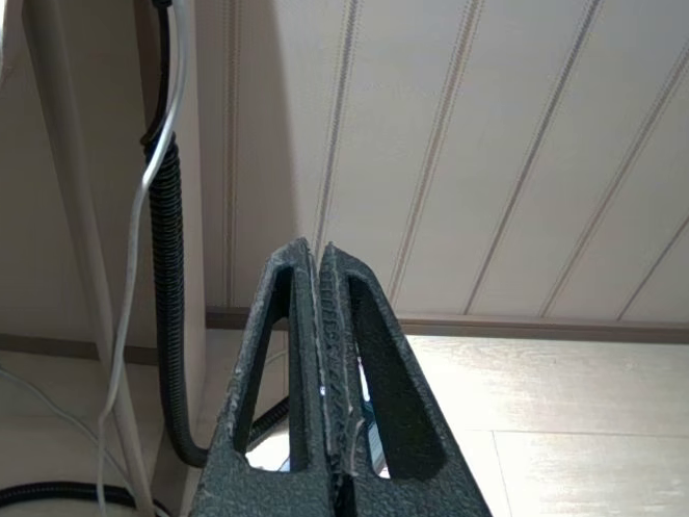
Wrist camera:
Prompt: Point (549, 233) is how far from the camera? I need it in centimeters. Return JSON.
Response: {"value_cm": 98.9}

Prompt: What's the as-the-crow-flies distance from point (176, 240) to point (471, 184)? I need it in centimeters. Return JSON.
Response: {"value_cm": 48.9}

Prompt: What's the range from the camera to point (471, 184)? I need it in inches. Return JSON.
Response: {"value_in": 35.9}

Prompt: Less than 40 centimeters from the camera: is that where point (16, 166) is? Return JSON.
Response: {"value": false}

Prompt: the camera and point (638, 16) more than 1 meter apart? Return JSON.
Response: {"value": false}

